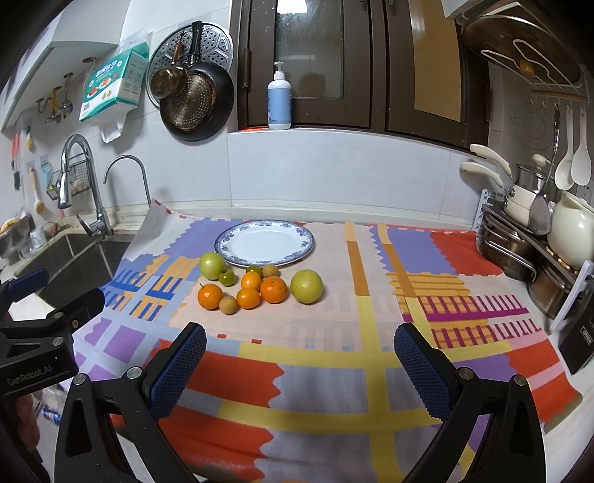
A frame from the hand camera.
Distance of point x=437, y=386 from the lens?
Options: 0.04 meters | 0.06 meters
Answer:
0.06 meters
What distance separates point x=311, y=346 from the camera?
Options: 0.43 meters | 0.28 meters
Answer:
0.28 meters
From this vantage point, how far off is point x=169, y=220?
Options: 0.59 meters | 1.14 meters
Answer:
0.59 meters
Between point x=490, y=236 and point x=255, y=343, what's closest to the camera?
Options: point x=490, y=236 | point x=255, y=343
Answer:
point x=255, y=343
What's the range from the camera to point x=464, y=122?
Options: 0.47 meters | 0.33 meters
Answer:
0.47 meters
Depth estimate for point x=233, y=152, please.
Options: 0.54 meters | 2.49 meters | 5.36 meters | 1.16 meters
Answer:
0.54 meters
